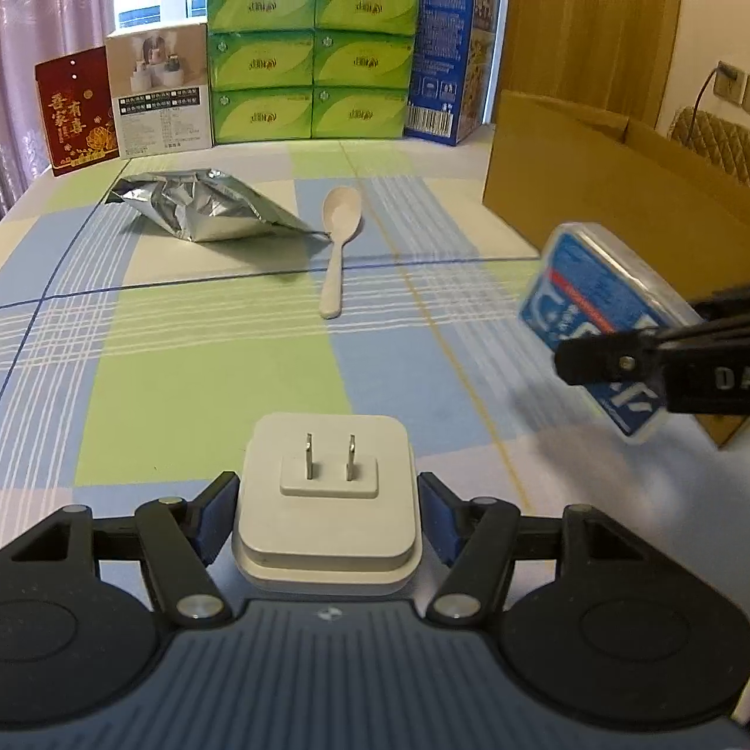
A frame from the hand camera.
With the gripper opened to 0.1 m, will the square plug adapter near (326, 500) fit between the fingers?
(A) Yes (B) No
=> A
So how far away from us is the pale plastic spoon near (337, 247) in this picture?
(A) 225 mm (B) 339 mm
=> B
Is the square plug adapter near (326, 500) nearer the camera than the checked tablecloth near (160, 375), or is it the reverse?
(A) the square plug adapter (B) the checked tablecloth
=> A
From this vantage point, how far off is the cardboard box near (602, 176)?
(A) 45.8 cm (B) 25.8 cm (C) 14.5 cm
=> B
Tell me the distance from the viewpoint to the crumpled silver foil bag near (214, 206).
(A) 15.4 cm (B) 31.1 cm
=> B
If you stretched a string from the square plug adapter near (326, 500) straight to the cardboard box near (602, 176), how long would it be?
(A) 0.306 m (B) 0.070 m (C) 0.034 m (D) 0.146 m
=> A
